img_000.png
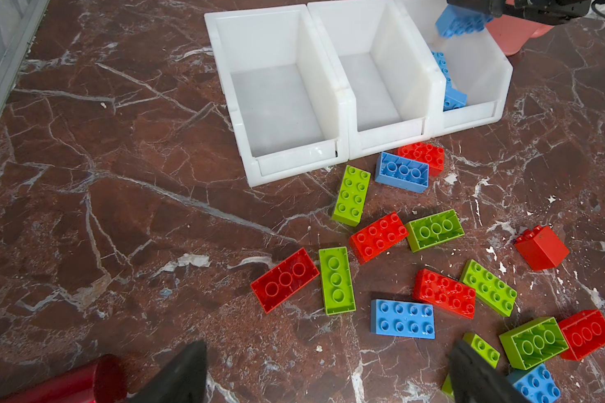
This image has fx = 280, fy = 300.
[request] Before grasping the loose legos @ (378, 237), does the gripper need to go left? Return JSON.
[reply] {"value": false}
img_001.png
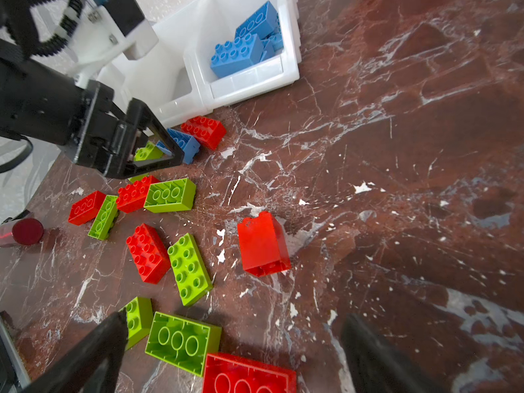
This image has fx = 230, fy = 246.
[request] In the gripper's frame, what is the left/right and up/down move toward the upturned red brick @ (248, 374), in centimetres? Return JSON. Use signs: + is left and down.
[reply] {"left_cm": -1.4, "down_cm": 9.1}
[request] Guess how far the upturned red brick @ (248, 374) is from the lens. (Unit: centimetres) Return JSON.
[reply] {"value_cm": 15.9}
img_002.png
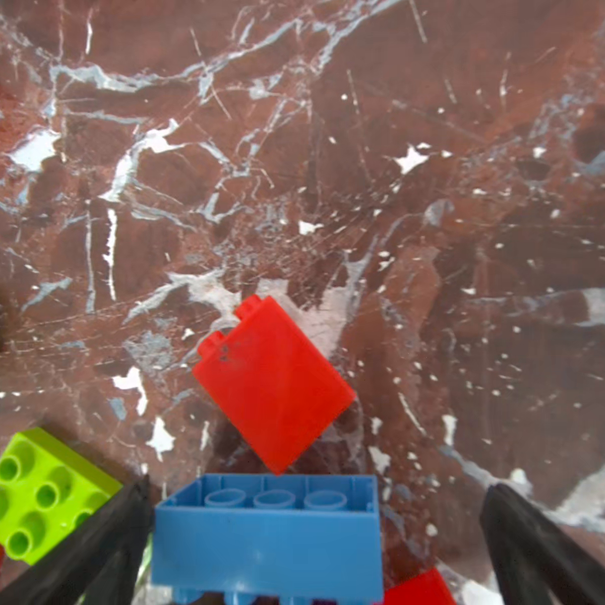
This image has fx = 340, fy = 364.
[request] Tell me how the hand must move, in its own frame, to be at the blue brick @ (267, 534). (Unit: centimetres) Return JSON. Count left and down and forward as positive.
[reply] {"left_cm": 1.0, "down_cm": 0.1, "forward_cm": -0.8}
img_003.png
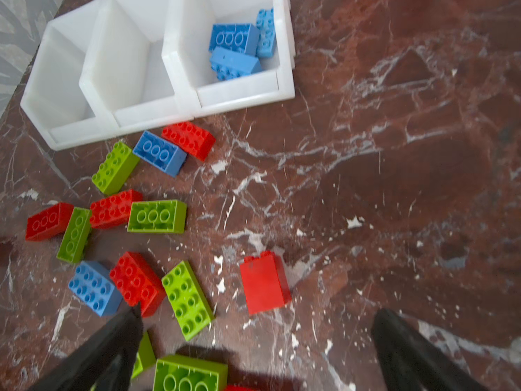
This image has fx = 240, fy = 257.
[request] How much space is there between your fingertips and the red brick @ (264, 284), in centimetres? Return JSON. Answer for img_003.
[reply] {"value_cm": 10.6}
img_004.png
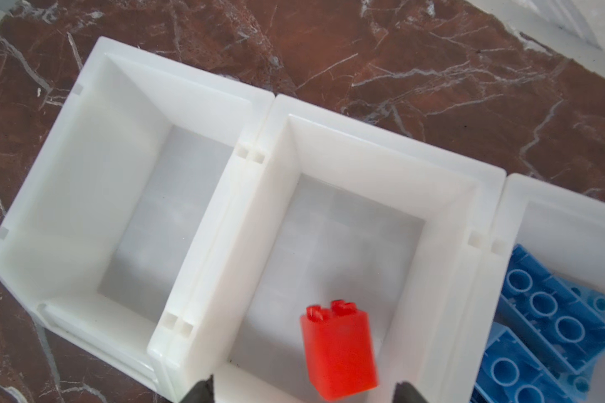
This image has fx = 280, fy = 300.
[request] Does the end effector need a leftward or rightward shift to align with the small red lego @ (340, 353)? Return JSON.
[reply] {"value": "right"}
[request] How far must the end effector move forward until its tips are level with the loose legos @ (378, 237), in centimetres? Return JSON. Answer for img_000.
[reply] {"value_cm": 20.3}
